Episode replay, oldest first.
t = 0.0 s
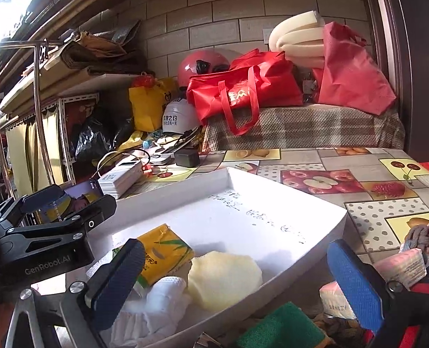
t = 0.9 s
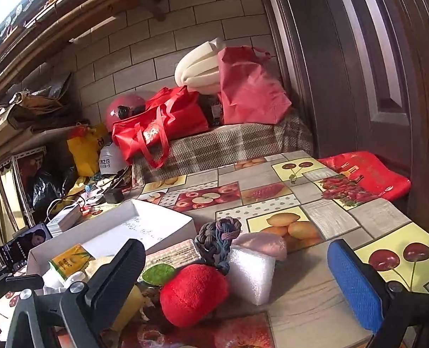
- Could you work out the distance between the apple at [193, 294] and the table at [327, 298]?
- ~130 millimeters
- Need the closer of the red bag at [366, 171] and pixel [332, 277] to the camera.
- Pixel [332, 277]
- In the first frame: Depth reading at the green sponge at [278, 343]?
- ~100 millimeters
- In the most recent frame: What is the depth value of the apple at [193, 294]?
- ~159 millimeters
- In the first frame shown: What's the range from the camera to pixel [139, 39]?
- ~1071 millimeters
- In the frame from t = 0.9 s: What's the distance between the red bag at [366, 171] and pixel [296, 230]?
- ~474 millimeters
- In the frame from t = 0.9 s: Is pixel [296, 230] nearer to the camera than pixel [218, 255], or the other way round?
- Pixel [218, 255]
